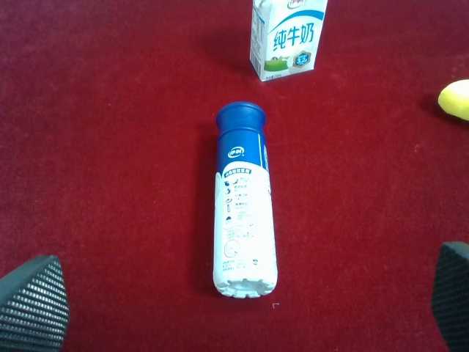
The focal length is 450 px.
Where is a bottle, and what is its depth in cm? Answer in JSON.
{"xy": [245, 257], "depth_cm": 32.9}
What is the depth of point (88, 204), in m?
0.402
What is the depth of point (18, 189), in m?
0.409
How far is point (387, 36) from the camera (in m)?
0.536
